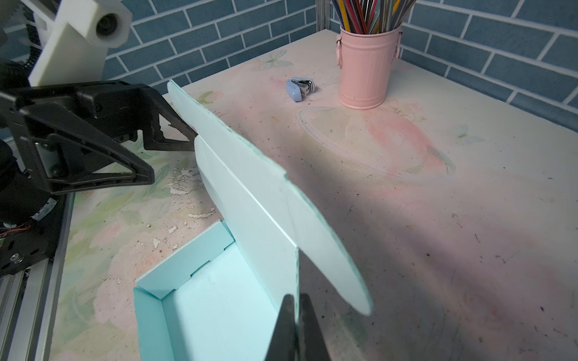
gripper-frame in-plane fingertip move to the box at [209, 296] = Left: 0.093 metres and down: 0.117 metres.
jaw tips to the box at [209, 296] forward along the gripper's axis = 0.093 metres.
